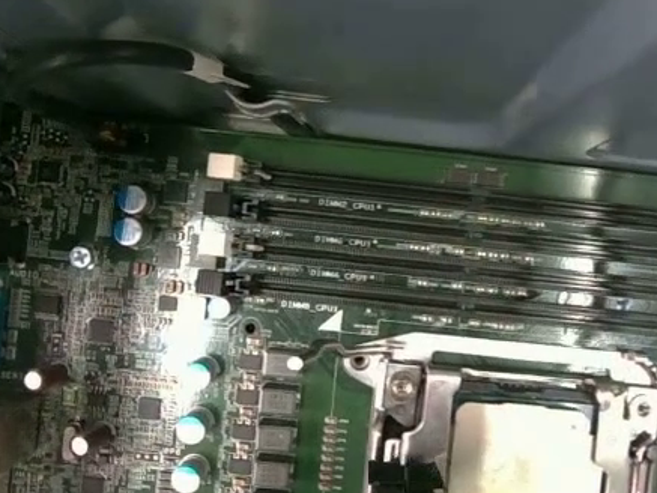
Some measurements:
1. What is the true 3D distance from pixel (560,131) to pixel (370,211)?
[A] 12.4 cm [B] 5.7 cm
B
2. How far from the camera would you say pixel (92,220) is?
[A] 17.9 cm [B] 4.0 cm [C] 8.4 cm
A
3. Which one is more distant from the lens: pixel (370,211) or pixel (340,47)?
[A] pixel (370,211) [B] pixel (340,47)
A
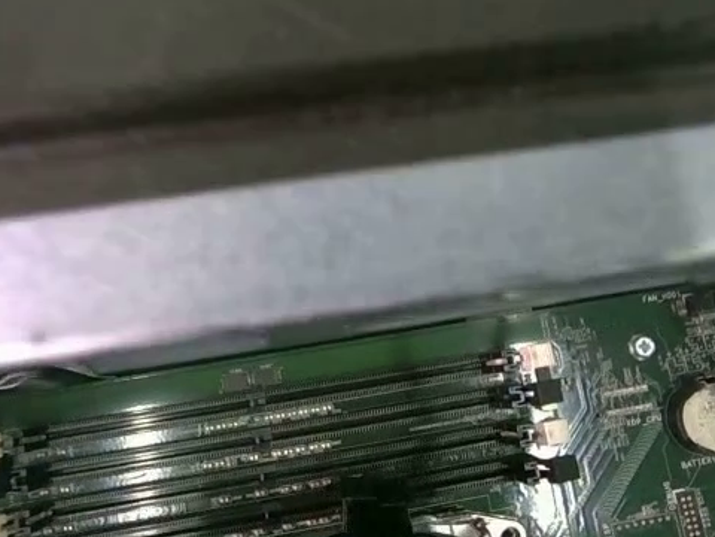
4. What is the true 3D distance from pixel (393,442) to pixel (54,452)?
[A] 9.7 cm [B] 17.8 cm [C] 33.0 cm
A
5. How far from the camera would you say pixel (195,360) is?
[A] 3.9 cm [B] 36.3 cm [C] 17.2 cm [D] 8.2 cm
C
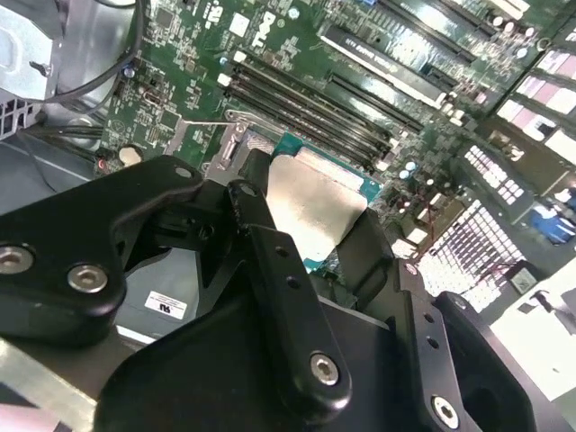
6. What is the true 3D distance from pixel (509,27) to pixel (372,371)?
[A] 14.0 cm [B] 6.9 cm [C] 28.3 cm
C
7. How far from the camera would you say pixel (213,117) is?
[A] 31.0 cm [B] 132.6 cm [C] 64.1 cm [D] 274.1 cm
A
